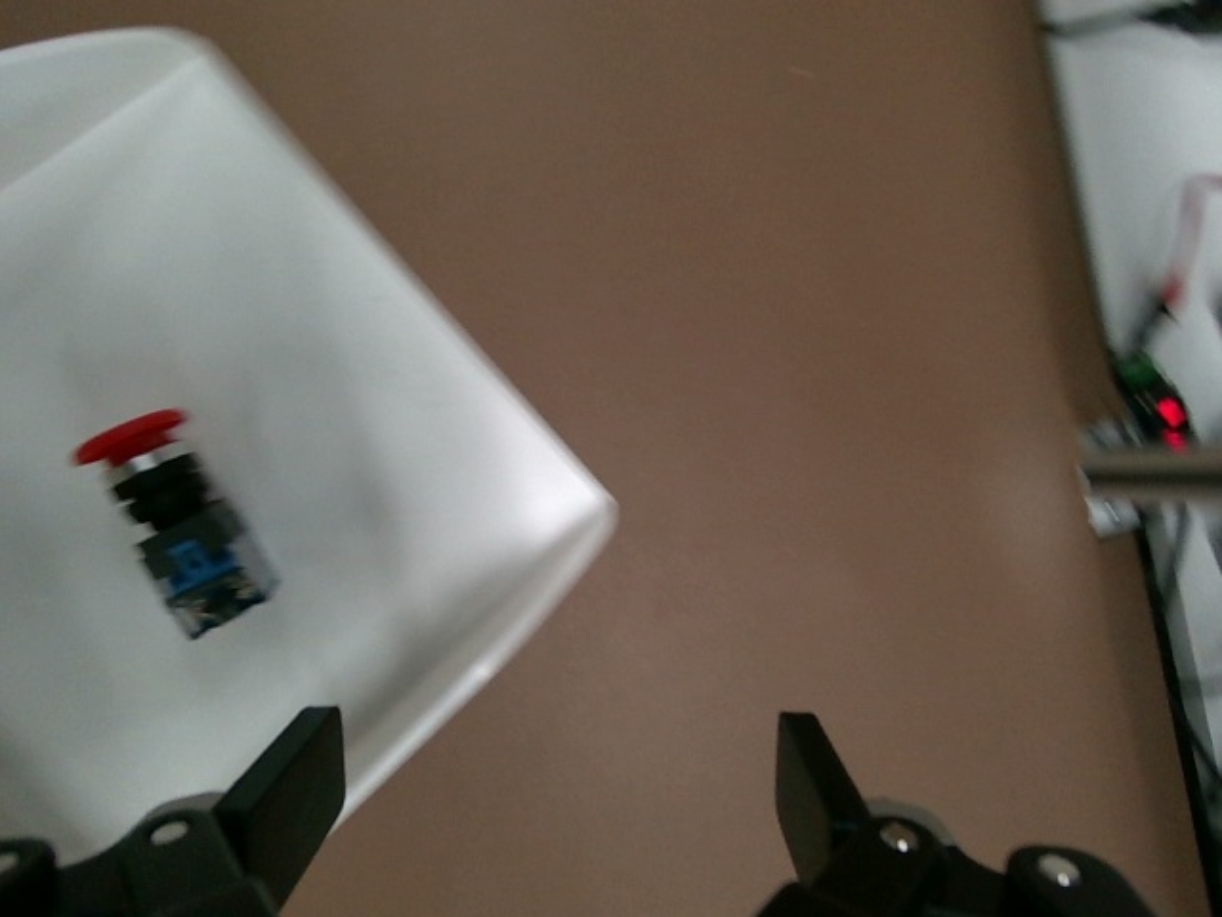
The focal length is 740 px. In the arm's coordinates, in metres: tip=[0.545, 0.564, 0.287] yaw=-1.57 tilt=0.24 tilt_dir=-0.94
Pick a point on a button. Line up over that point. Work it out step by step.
Button: at (172, 518)
Where the gripper would land: (518, 613)
Error right in the image ≈ -0.129 m
Error up in the image ≈ 0.043 m
Image right, in the arm's axes = (cos(yaw), sin(yaw)) = (cos(-1.57), sin(-1.57)) = (0.001, -1.000)
Image up, in the arm's axes = (-sin(yaw), cos(yaw)) = (1.000, 0.001)
Move = error right × image right + error up × image up = -0.129 × (0.001, -1.000) + 0.043 × (1.000, 0.001) = (0.043, 0.129) m
New position = tip + move = (0.545, 0.564) + (0.043, 0.129) = (0.588, 0.693) m
Length of the move = √(0.043² + 0.129²) = 0.136 m
Lined up already (within 0.02 m)? 0.136 ≥ 0.02, so no
